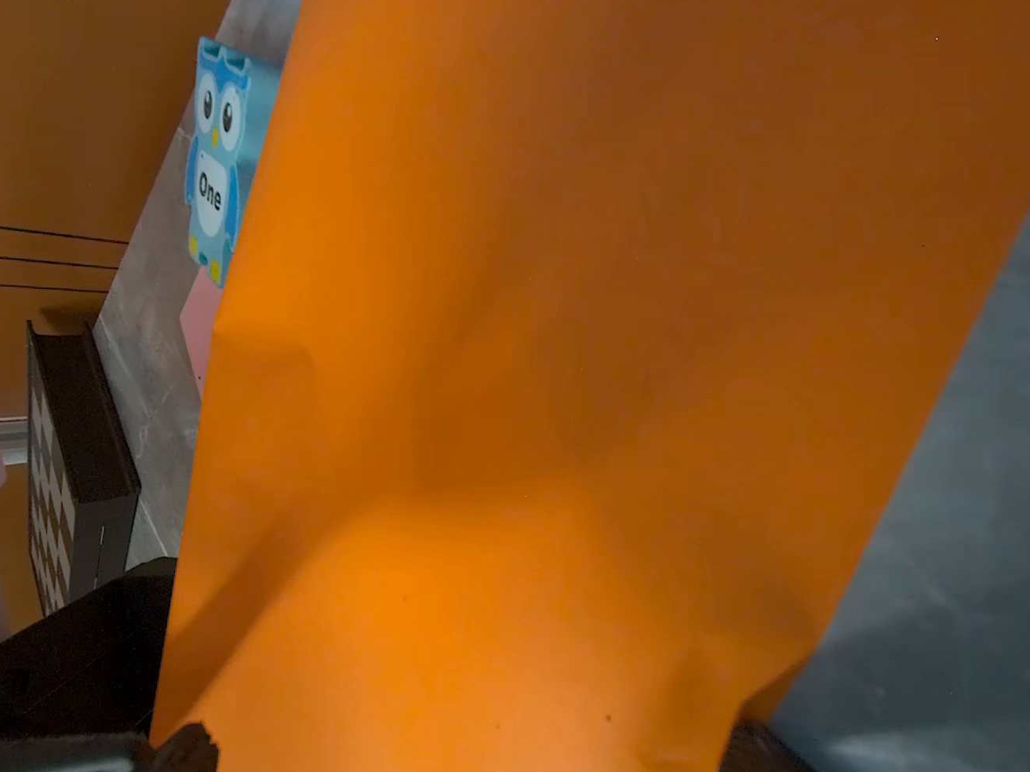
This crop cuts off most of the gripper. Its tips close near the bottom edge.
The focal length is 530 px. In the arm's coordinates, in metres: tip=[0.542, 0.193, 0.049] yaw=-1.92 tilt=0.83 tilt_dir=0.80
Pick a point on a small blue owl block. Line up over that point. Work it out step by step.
Small blue owl block: pixel (233, 81)
Going straight down, the gripper lands at: (572, 681)
Error right in the picture ≈ -0.128 m
Error up in the picture ≈ 0.149 m
Picture right, in the arm's axes = (cos(yaw), sin(yaw)) = (cos(-1.92), sin(-1.92)) = (-0.342, -0.940)
Picture up, in the arm's axes = (-sin(yaw), cos(yaw)) = (0.940, -0.342)
Move = error right × picture right + error up × picture up = -0.128 × (-0.342, -0.940) + 0.149 × (0.940, -0.342) = (0.184, 0.069) m
Target = tip + move = (0.542, 0.193) + (0.184, 0.069) = (0.726, 0.262) m
Distance to move = √(0.184² + 0.069²) = 0.197 m
Lined up before moving (within 0.02 m)? 0.197 ≥ 0.02, so no
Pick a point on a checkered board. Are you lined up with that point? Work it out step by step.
Checkered board: pixel (81, 473)
Going straight down, the gripper lands at: (572, 681)
Error right in the picture ≈ -0.375 m
Error up in the picture ≈ -0.006 m (as if seen from straight overhead; perspective puts the point's pixel above the landing spot)
Picture right, in the arm's axes = (cos(yaw), sin(yaw)) = (cos(-1.92), sin(-1.92)) = (-0.342, -0.940)
Picture up, in the arm's axes = (-sin(yaw), cos(yaw)) = (0.940, -0.342)
Move = error right × picture right + error up × picture up = -0.375 × (-0.342, -0.940) + (-0.006) × (0.940, -0.342) = (0.123, 0.355) m
Target = tip + move = (0.542, 0.193) + (0.123, 0.355) = (0.665, 0.548) m
Distance to move = √(0.123² + 0.355²) = 0.376 m
Lined up (within 0.02 m)? 0.376 ≥ 0.02, so no
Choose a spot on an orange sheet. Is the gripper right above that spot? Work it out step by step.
Orange sheet: pixel (625, 234)
Going straight down, the gripper lands at: (572, 681)
Error right in the picture ≈ 0.006 m
Error up in the picture ≈ 0.087 m
Picture right, in the arm's axes = (cos(yaw), sin(yaw)) = (cos(-1.92), sin(-1.92)) = (-0.342, -0.940)
Picture up, in the arm's axes = (-sin(yaw), cos(yaw)) = (0.940, -0.342)
Move = error right × picture right + error up × picture up = 0.006 × (-0.342, -0.940) + 0.087 × (0.940, -0.342) = (0.080, -0.035) m
Target = tip + move = (0.542, 0.193) + (0.080, -0.035) = (0.622, 0.158) m
Distance to move = √(0.080² + (-0.035)²) = 0.087 m
Lined up (within 0.02 m)? 0.087 ≥ 0.02, so no
